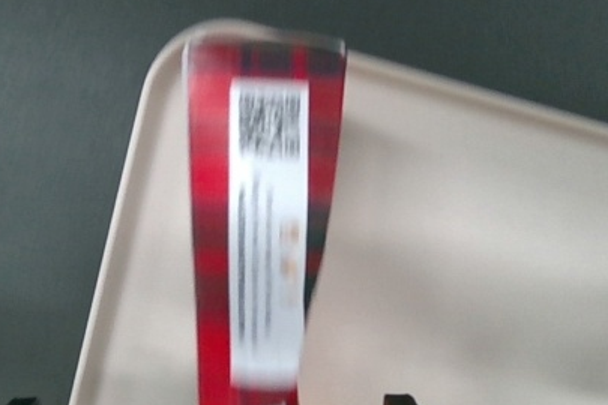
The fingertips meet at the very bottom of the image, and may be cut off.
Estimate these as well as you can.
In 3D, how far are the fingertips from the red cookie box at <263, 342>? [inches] 1.6 inches
